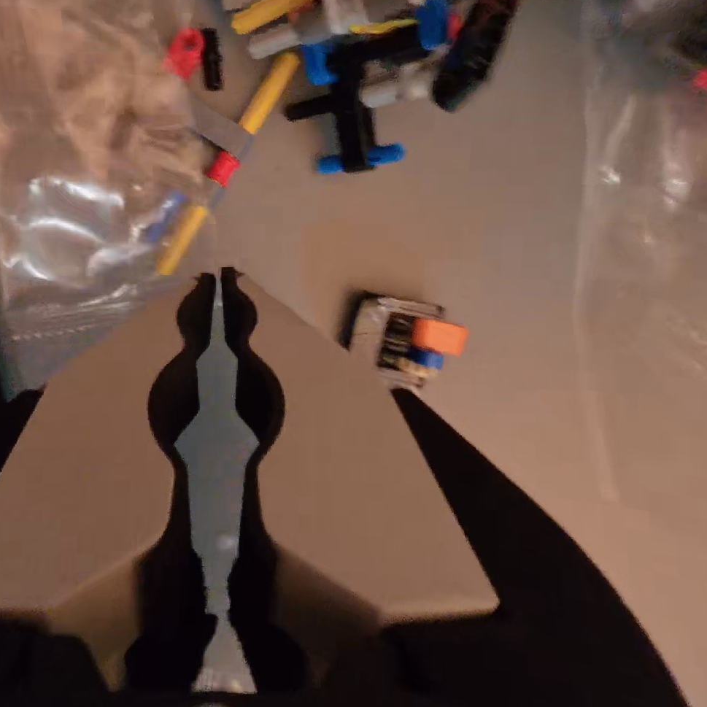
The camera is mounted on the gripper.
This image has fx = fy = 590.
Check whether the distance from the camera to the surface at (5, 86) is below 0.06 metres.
no
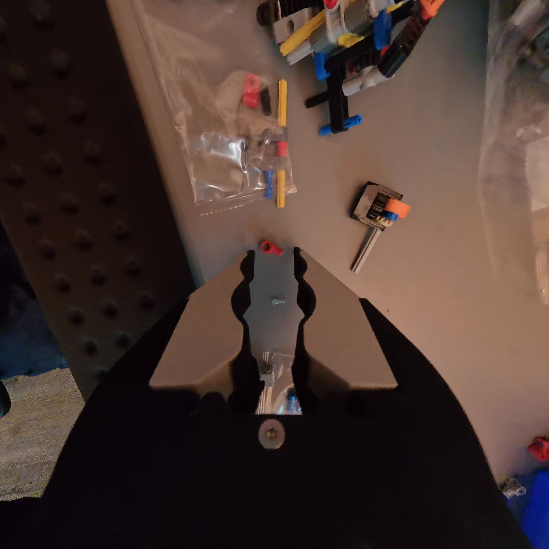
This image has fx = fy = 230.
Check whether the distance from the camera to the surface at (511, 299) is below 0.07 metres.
no
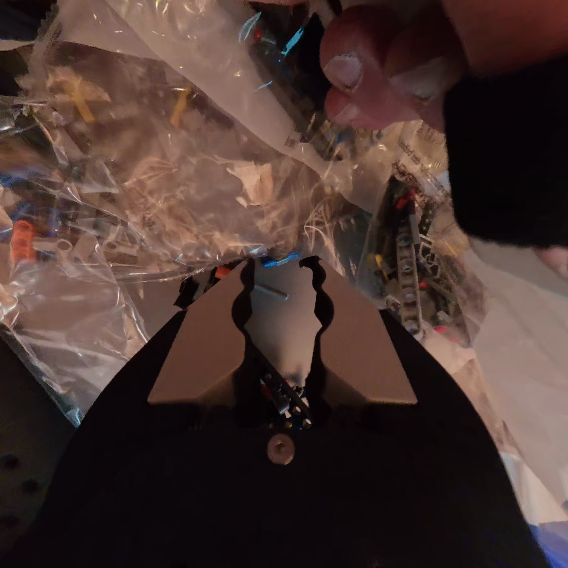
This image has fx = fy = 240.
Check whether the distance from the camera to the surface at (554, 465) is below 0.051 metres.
no
